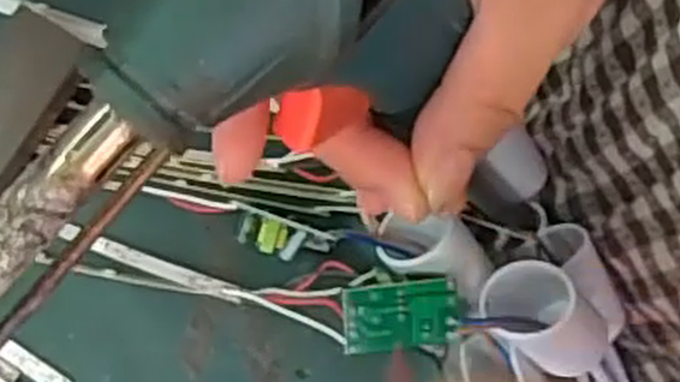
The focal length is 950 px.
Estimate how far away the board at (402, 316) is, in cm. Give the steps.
Edge pixels: (342, 318), (462, 313)
Actual span ≈ 3.6 cm
Span in the image = √((462 - 342)² + (318 - 313)²) = 120 px
Depth = focal length × actual span / span in the image = 950 × 3.6 / 120 = 28.5 cm
